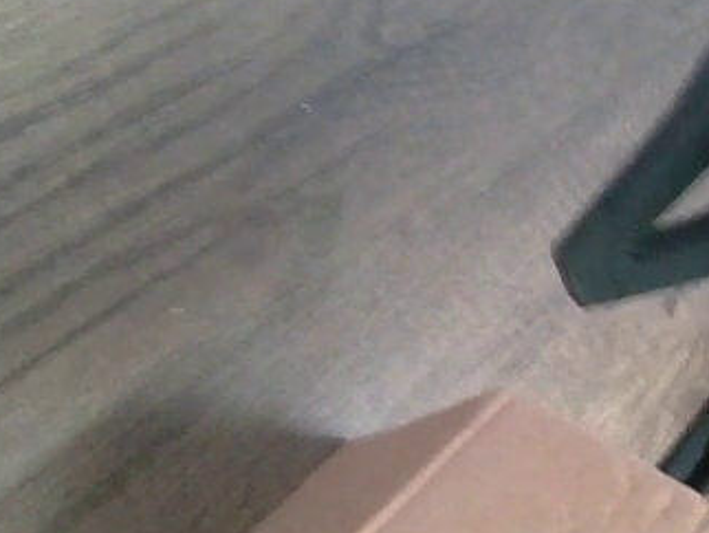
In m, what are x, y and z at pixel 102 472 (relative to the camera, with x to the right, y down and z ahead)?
(-0.072, 0.060, 0.251)

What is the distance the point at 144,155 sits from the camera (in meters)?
0.29

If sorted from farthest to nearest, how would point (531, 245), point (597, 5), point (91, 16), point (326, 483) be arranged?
point (597, 5)
point (531, 245)
point (91, 16)
point (326, 483)

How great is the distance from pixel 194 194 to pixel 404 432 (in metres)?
0.11

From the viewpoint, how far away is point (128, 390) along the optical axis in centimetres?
26.1

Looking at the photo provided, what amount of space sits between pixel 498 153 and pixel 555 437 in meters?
0.18

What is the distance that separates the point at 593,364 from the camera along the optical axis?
34.4 centimetres

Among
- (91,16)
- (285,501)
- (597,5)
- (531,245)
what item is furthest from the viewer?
(597,5)

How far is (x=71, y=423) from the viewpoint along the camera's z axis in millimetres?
251

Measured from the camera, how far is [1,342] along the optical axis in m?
0.25

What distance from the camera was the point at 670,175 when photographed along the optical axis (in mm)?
153

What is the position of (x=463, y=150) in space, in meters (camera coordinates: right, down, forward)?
(0.044, -0.045, 0.345)

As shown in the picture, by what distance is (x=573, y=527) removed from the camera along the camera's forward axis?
0.558ft

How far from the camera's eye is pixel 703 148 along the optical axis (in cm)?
15.1

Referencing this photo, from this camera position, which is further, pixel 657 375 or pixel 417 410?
pixel 657 375

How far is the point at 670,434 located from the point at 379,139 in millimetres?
173

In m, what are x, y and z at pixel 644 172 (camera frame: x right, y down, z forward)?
(0.052, -0.017, 0.152)

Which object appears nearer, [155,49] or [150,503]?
[150,503]

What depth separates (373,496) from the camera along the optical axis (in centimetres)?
19.1

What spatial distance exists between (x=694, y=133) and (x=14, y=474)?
19.6 centimetres

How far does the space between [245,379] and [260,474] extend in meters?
0.03

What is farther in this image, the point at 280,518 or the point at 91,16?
the point at 91,16

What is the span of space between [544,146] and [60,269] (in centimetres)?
20.2
